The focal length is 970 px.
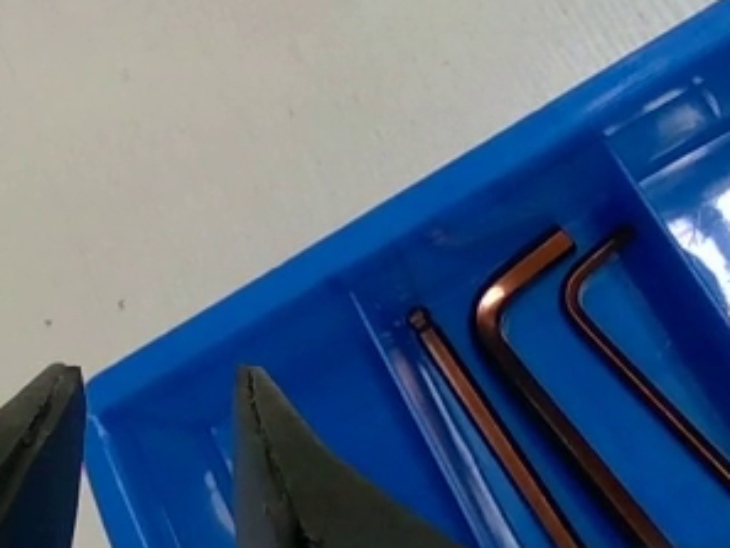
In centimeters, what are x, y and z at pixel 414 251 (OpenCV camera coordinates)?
(1.3, -0.6, 28.3)

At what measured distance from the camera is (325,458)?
106 millimetres

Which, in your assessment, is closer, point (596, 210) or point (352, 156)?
point (596, 210)

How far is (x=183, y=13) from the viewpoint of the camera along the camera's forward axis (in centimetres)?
39.7

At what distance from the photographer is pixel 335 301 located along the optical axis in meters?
0.288

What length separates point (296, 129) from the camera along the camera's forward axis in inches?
14.68

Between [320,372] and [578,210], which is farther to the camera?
[320,372]

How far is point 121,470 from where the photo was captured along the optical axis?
0.911 ft

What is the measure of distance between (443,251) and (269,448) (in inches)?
7.58

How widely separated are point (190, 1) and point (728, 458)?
0.862 ft

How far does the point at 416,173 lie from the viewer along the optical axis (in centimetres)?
35.7

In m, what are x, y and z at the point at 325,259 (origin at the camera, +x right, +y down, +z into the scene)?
(-0.011, -0.004, 0.269)

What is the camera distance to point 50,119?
0.406m

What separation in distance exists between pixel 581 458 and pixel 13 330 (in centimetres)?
23.2

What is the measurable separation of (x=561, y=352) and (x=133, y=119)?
0.195 meters

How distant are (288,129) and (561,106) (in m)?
0.140

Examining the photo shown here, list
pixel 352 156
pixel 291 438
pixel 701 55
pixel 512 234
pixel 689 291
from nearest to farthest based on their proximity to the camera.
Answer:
pixel 291 438 → pixel 701 55 → pixel 689 291 → pixel 512 234 → pixel 352 156

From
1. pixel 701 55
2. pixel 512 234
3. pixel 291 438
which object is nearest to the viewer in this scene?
pixel 291 438

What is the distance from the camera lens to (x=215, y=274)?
0.370 meters

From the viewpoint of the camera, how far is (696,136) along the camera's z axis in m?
0.314

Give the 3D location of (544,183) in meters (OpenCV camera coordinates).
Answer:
(0.049, -0.025, 0.280)

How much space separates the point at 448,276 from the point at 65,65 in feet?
0.667

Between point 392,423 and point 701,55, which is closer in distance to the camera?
point 701,55
